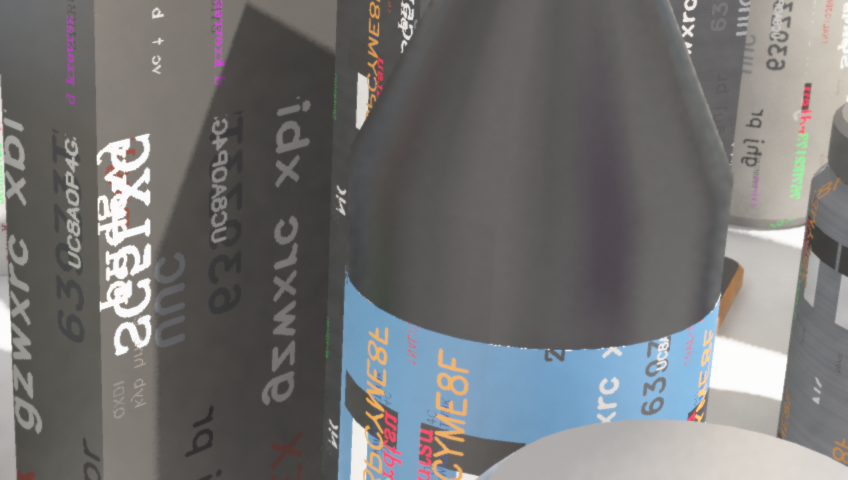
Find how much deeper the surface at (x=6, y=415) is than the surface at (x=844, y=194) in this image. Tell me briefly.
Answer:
2.7 inches behind.
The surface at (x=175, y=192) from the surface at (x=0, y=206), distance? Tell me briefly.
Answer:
Looks like 8.1 inches.
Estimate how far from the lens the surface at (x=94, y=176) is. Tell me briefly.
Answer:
Close to 15.5 inches.
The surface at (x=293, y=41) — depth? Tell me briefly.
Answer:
Estimated at 16.8 inches.
